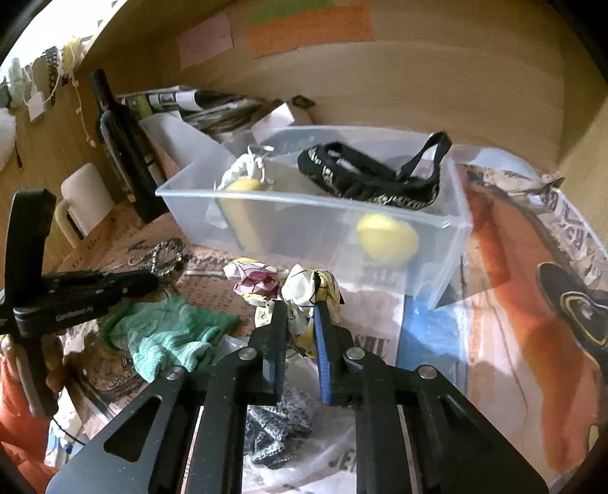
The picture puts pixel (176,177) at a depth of 21.0 cm.
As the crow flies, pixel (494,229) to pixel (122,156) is 49.4 cm.
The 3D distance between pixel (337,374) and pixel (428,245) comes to 8.5 cm.
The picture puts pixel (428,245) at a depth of 11.4 cm.
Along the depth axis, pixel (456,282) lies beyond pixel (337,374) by 8.4 cm.
